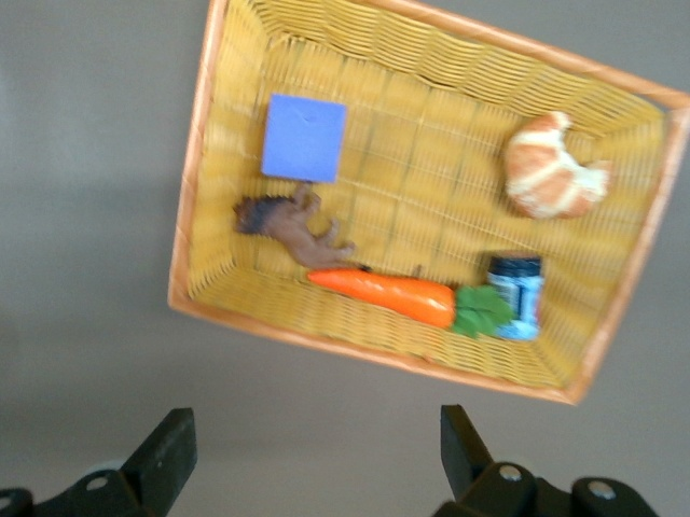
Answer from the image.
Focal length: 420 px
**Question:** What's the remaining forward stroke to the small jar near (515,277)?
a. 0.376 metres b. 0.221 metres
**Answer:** b

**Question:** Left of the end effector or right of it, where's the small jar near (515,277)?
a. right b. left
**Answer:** a

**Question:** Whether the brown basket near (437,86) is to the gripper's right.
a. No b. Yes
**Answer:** b

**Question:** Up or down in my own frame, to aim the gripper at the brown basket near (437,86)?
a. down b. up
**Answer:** b

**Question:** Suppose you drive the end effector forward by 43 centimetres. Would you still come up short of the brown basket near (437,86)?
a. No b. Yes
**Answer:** a

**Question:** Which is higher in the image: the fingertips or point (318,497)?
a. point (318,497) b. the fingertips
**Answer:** b

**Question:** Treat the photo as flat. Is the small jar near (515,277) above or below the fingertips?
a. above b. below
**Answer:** a

